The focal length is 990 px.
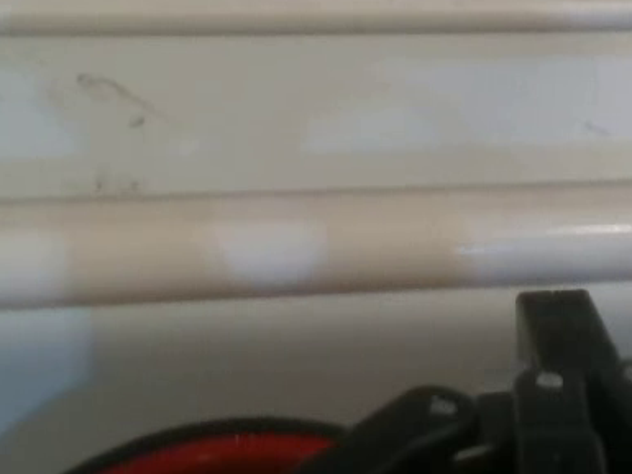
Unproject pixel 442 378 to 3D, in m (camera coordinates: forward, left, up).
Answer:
(0.290, -0.037, -0.041)

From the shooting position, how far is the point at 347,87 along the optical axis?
0.334 metres

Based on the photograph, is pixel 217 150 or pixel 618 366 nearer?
pixel 618 366

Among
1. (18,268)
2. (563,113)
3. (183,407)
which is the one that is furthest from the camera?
(563,113)

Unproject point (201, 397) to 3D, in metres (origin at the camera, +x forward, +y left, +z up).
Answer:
(0.286, 0.032, -0.045)

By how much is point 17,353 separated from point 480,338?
0.133m

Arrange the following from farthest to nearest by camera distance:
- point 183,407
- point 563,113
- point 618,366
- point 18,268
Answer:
point 563,113, point 183,407, point 18,268, point 618,366

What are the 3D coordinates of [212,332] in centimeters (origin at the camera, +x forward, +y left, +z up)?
(29.4, 3.0, -2.8)

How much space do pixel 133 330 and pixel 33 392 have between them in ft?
0.102

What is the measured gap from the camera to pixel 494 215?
17.1 centimetres

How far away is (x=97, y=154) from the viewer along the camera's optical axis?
1.044ft

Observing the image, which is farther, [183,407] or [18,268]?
[183,407]

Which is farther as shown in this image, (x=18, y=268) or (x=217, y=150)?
(x=217, y=150)

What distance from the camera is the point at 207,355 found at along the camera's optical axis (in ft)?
0.956

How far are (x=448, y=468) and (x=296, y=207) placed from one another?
0.059 meters

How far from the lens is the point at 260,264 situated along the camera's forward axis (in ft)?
0.550

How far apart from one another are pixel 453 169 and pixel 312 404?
9.1 cm

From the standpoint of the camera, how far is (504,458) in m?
0.131

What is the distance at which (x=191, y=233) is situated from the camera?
167 millimetres

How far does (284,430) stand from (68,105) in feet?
0.514

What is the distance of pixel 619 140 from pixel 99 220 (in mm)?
215

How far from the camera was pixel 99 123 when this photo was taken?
32.3 centimetres

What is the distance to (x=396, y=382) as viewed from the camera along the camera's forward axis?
289mm
